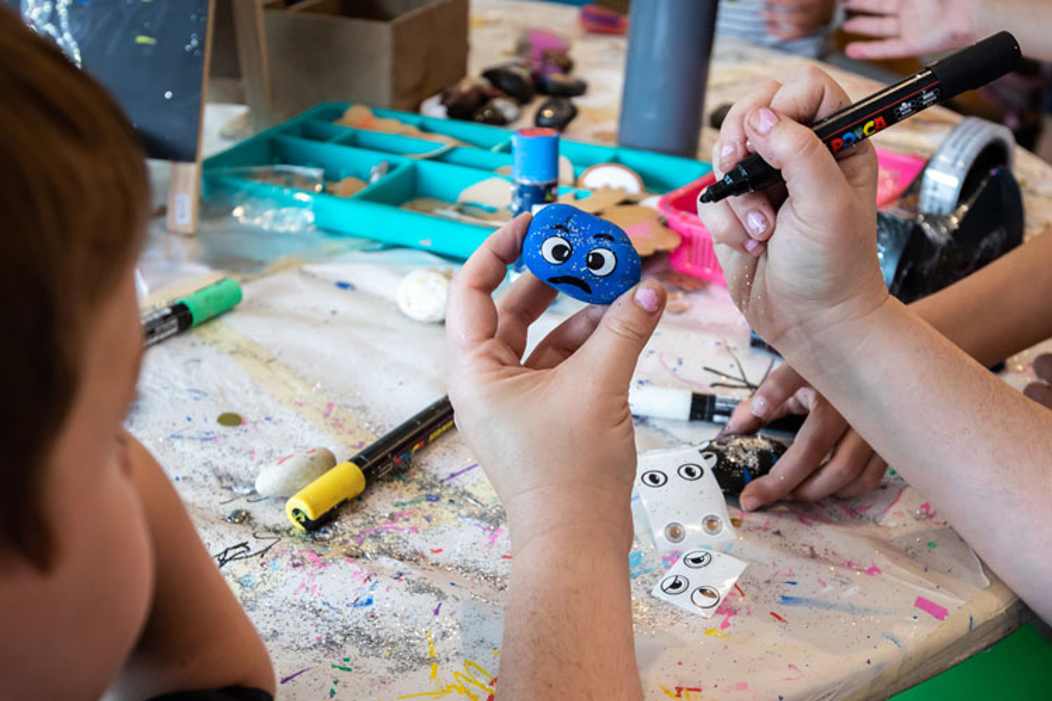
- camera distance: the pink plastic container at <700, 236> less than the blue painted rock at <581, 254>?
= no
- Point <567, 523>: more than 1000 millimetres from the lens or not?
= no
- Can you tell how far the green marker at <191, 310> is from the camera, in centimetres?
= 76.0
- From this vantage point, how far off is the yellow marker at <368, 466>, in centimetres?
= 64.4
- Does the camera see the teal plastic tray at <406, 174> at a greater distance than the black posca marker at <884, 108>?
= yes
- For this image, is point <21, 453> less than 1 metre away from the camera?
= yes
